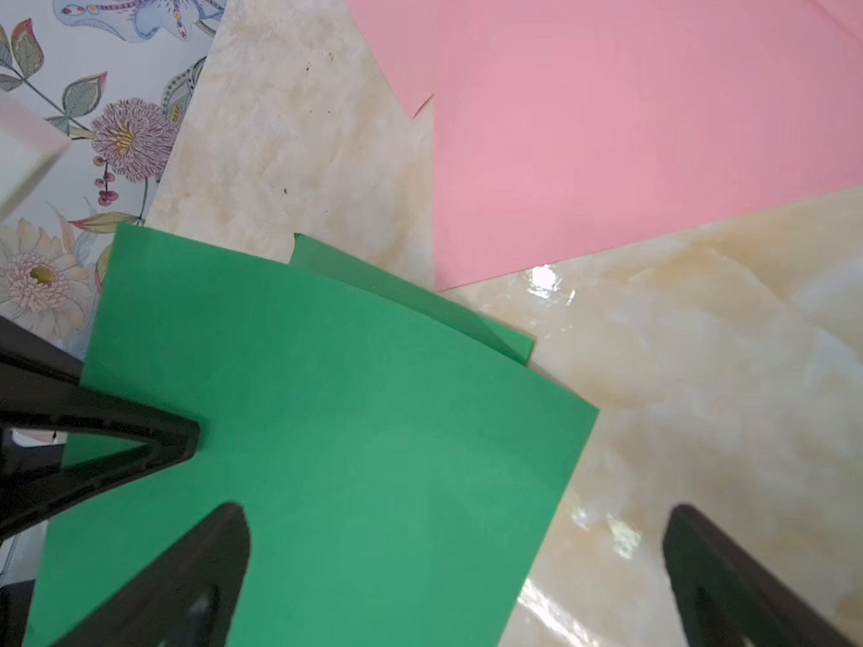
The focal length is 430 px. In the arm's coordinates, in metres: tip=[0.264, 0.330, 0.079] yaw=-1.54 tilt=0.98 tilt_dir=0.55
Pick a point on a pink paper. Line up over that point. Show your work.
Pink paper: at (658, 98)
Going straight down, the gripper lands at: (579, 508)
Error right in the image ≈ 0.044 m
Error up in the image ≈ 0.134 m
Image right, in the arm's axes = (cos(yaw), sin(yaw)) = (cos(-1.54), sin(-1.54)) = (0.031, -1.000)
Image up, in the arm's axes = (-sin(yaw), cos(yaw)) = (1.000, 0.031)
Move = error right · image right + error up · image up = 0.044 · (0.031, -1.000) + 0.134 · (1.000, 0.031) = (0.135, -0.040) m
Target = tip + move = (0.264, 0.330) + (0.135, -0.040) = (0.399, 0.290) m
Distance to move = √(0.135² + (-0.040)²) = 0.141 m
Lined up before the move (within 0.02 m)? 0.141 ≥ 0.02, so no
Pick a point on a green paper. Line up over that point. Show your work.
Green paper: at (316, 257)
Going straight down, the gripper lands at: (579, 508)
Error right in the image ≈ -0.154 m
Error up in the image ≈ 0.122 m
Image right, in the arm's axes = (cos(yaw), sin(yaw)) = (cos(-1.54), sin(-1.54)) = (0.031, -1.000)
Image up, in the arm's axes = (-sin(yaw), cos(yaw)) = (1.000, 0.031)
Move = error right · image right + error up · image up = -0.154 · (0.031, -1.000) + 0.122 · (1.000, 0.031) = (0.117, 0.158) m
Target = tip + move = (0.264, 0.330) + (0.117, 0.158) = (0.381, 0.488) m
Distance to move = √(0.117² + 0.158²) = 0.197 m
Lined up before the move (within 0.02 m)? 0.197 ≥ 0.02, so no
